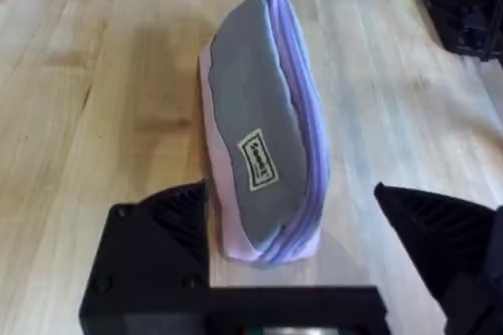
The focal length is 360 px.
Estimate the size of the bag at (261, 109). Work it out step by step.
Real size ≈ 18.2 cm
Edges: (244, 2), (286, 260)
Apparent size = √((286 − 244)² + (260 − 2)²) = 261 px
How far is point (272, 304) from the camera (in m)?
0.10
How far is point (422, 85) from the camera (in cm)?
37.1
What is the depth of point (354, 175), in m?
0.30
